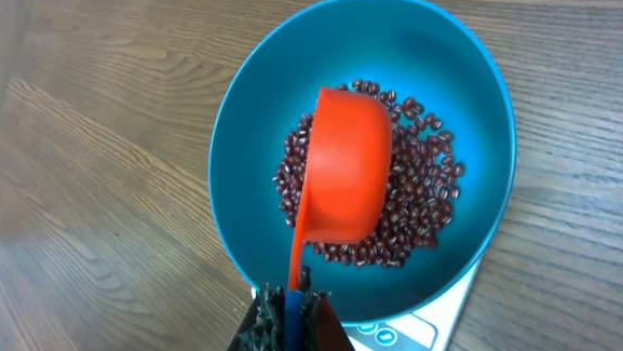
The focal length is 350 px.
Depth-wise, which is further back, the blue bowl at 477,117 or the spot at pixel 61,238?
The spot at pixel 61,238
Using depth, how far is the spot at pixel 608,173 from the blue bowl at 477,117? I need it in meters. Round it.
Approx. 0.09 m
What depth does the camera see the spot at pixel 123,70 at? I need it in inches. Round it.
Approx. 18 in
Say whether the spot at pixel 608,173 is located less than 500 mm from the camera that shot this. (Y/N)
Y
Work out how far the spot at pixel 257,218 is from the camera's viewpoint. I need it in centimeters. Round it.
Approx. 23 cm
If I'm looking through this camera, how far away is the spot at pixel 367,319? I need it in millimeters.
Approx. 159 mm
